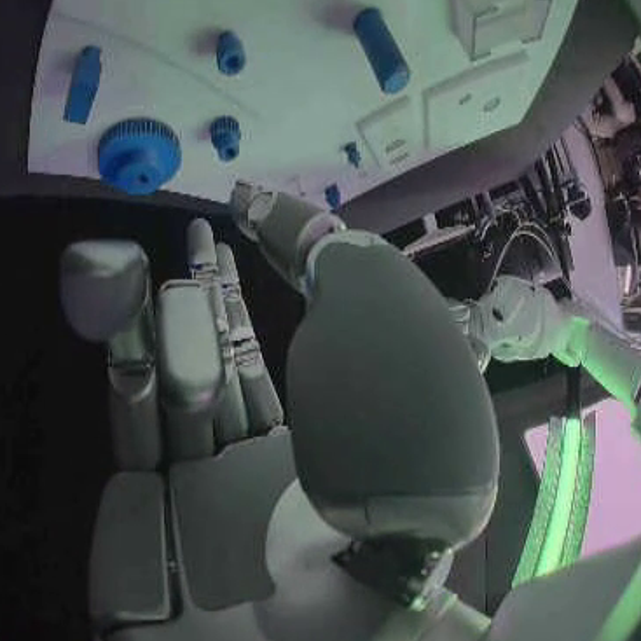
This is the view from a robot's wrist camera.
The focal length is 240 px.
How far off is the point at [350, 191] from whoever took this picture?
Maybe 33.0 cm.

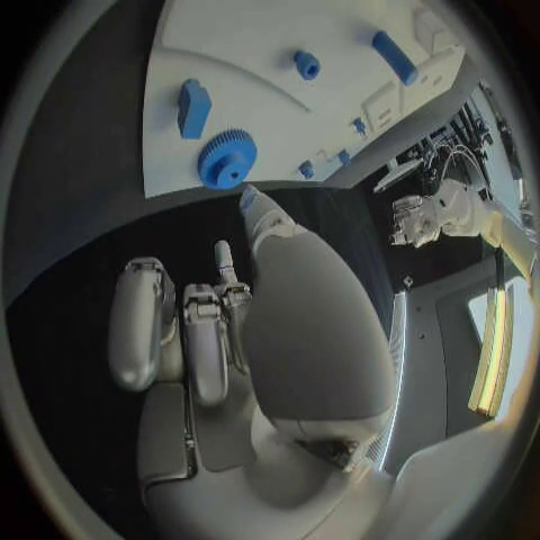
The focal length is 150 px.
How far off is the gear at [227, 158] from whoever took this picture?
Maybe 11.9 cm.

